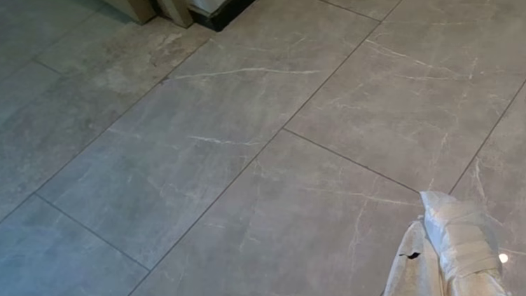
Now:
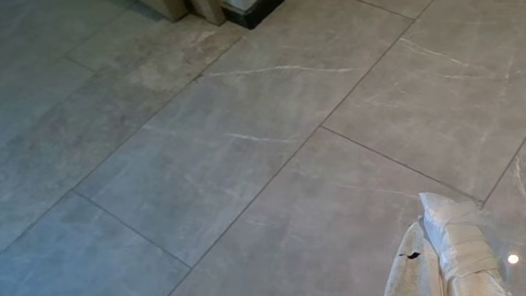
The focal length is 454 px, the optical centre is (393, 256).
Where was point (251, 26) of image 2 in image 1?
[218, 28]
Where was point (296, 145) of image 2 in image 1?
[258, 147]
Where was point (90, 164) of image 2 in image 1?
[53, 167]
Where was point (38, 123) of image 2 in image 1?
[2, 126]
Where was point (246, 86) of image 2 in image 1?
[212, 89]
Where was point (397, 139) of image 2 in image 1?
[358, 140]
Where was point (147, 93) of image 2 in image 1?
[113, 96]
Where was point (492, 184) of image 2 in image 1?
[451, 185]
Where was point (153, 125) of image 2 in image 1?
[117, 128]
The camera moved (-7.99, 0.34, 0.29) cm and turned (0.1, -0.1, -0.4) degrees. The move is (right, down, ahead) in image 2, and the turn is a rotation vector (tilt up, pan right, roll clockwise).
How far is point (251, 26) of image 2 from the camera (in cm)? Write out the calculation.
Same point in image 1: (218, 28)
Lens distortion: small
Corrected for the turn = (218, 28) rotated by (-0.1, 0.1, 0.4) degrees = (221, 28)
Parallax in x = 221 − 251 = -30 px
Pixels from centre = 221 − 393 = -172 px
Depth = (focal length × move right − pixels from centre × move ahead) / parallax = (454 × (-7.99) − (-172) × 0.29) / (-30) = (-3627.46 − (-49.88)) / (-30) = -3577.58 / (-30) = 119.3 cm
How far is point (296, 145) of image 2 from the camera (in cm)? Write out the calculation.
Same point in image 1: (258, 147)
Lens distortion: small
Corrected for the turn = (258, 147) rotated by (-0.1, 0.1, 0.4) degrees = (260, 147)
Parallax in x = 260 − 296 = -36 px
Pixels from centre = 260 − 393 = -133 px
Depth = (focal length × move right − pixels from centre × move ahead) / parallax = (454 × (-7.99) − (-133) × 0.29) / (-36) = (-3627.46 − (-38.57)) / (-36) = -3588.89 / (-36) = 99.7 cm
